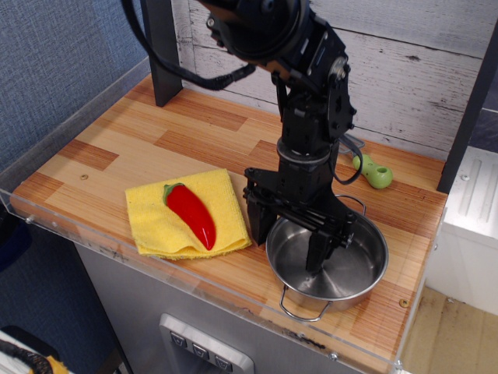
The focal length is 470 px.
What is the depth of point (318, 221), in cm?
38.0
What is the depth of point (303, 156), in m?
0.340
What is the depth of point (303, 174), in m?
0.350
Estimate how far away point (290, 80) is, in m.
0.300
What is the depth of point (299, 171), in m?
0.352
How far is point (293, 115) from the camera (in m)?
0.329
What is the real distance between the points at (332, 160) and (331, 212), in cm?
4.3
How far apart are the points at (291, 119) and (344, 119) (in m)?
0.038
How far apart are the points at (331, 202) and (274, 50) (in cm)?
16.5
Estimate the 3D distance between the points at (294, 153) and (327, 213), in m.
0.055
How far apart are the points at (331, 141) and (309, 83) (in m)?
0.065
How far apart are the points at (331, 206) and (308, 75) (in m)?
0.124
